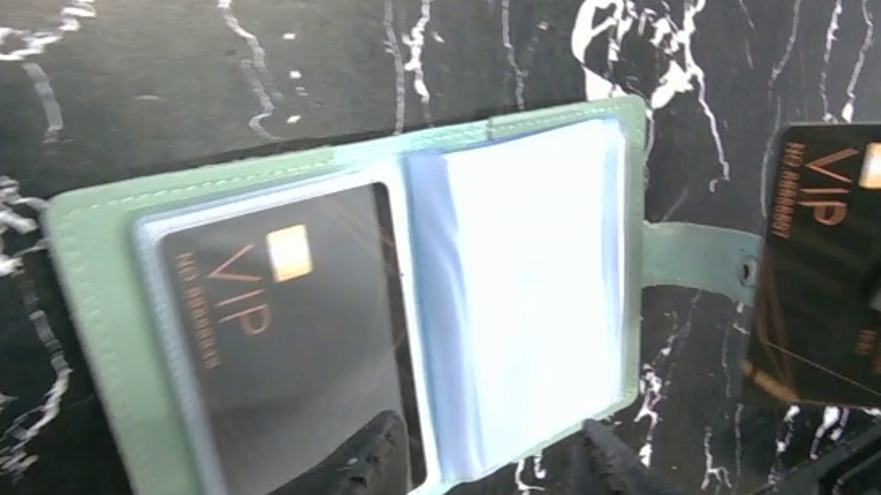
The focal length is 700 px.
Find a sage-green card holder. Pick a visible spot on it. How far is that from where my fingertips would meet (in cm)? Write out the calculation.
Where the fingertips would meet: at (485, 426), depth: about 14.9 cm
Sage-green card holder: at (487, 207), depth: about 17.9 cm
Ahead = object depth - fingertip depth = 17.9 - 14.9 = 3.0 cm
Right of the fingertips: about 0.0 cm
Down from the fingertips: about -5.2 cm
Distance = sqrt(ahead^2 + right^2 + down^2) = sqrt(3.0^2 + 0.0^2 + (-5.2)^2) = 6.0 cm
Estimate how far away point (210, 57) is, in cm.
13.8
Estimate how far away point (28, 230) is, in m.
0.129
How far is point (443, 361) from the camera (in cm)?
18.8
